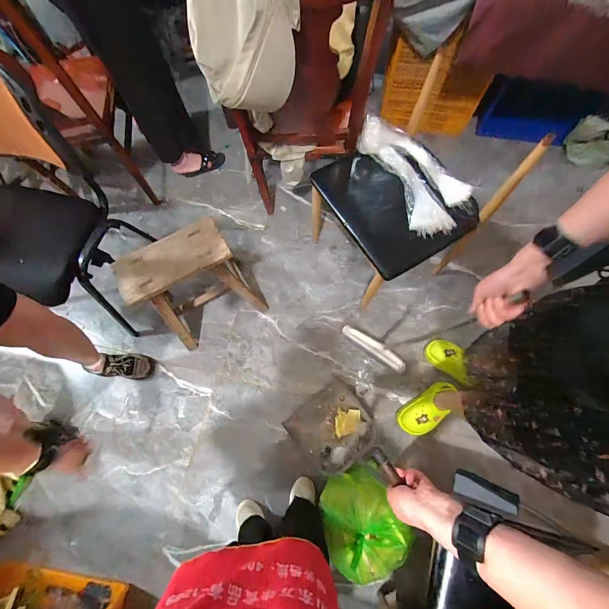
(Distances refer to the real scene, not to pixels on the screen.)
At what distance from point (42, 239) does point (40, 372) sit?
61.3 cm

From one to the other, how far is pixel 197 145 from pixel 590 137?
2.146 m

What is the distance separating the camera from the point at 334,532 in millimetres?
925

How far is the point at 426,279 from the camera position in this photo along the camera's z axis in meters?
1.387

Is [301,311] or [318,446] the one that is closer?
[318,446]

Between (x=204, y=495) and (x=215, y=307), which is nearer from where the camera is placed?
(x=204, y=495)

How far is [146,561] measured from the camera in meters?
1.026

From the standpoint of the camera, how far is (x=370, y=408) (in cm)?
112.7

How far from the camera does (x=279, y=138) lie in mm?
1033

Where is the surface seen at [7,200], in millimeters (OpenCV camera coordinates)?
(-1021, -358, 996)

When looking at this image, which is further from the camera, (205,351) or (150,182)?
(150,182)

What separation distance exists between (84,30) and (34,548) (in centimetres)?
194.0

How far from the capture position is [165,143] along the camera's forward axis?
158.8 centimetres

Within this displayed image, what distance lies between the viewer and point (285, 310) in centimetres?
133.0

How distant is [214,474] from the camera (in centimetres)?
112.6

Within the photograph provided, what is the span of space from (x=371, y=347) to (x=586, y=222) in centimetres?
81.3

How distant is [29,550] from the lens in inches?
42.43

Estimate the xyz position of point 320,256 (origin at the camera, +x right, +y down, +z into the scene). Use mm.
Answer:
(81, -238, 1454)

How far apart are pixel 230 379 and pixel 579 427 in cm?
109.0

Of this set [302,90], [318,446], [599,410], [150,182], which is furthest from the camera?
[150,182]

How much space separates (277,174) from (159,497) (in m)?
1.629

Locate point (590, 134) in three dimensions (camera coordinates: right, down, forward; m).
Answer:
(1.510, -0.899, 1.532)

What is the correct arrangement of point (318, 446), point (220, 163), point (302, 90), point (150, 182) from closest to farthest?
1. point (302, 90)
2. point (318, 446)
3. point (150, 182)
4. point (220, 163)
